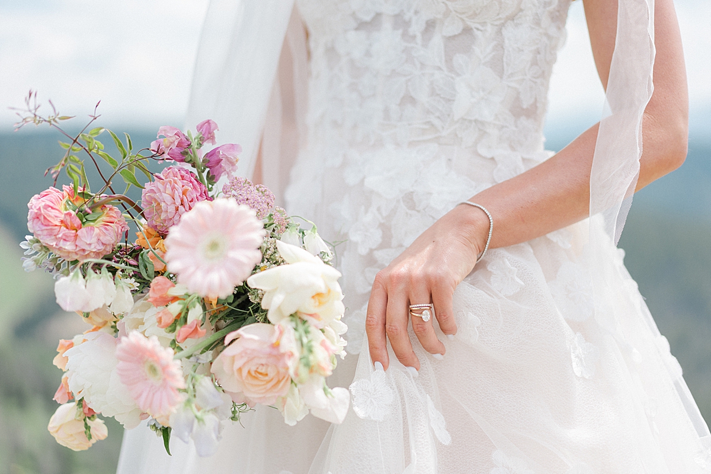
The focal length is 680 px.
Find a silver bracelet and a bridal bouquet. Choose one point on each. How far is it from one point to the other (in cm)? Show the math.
Silver bracelet: at (490, 227), depth ≈ 73.2 cm
Bridal bouquet: at (181, 292), depth ≈ 52.6 cm
Difference across the image ≈ 28.6 cm
Depth difference = 73.2 − 52.6 = 20.6 cm
Total distance = √(difference across the image² + depth difference²) = √(28.6² + 20.6²) = 35.2 cm
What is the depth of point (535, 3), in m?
0.824
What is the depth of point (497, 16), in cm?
82.8
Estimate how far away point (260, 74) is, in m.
0.954
